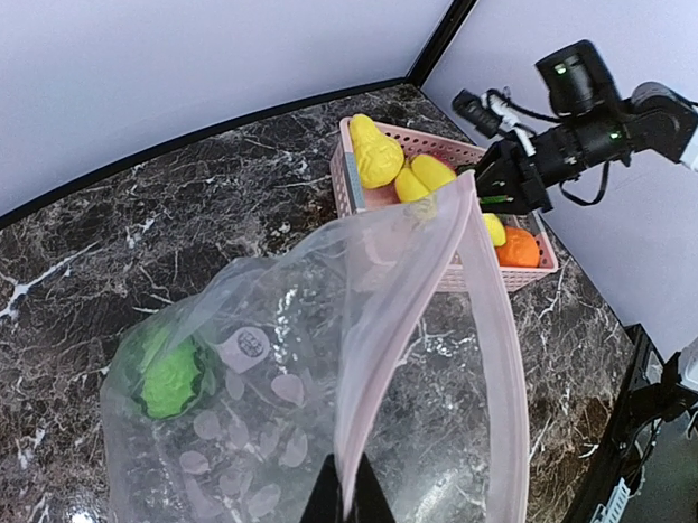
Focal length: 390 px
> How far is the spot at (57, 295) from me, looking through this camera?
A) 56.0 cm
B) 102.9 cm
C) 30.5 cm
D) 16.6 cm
C) 30.5 cm
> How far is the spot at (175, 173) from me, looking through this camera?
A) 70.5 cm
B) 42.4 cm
B) 42.4 cm
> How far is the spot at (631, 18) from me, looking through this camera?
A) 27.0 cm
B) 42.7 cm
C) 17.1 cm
B) 42.7 cm
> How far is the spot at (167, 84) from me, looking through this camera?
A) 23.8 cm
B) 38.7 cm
B) 38.7 cm
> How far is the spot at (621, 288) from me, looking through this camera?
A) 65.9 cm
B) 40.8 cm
A) 65.9 cm
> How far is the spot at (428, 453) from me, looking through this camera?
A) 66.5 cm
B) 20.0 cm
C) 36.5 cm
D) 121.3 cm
C) 36.5 cm
